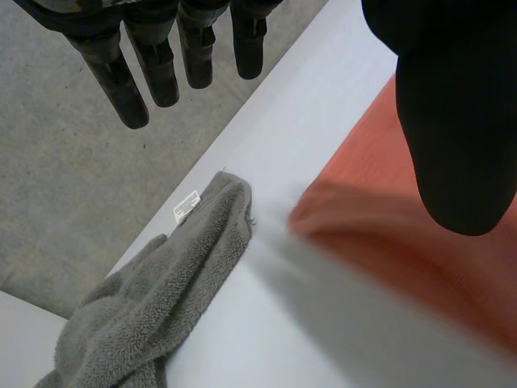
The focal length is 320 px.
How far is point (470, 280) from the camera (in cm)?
13.8
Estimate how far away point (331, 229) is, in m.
0.222
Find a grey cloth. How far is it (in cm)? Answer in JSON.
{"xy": [139, 315], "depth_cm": 24.6}
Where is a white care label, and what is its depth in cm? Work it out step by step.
Location: (187, 205)
Opposite edges: (175, 217), (197, 194)
Size in the image = √((197 − 175)² + (217 − 194)²) = 32 px
True size ≈ 4.4 cm
Depth = focal length × true size / size in the image = 320 × 4.4 / 32 = 44.0 cm
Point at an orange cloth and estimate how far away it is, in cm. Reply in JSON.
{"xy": [361, 210], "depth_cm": 21.0}
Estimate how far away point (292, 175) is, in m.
0.312
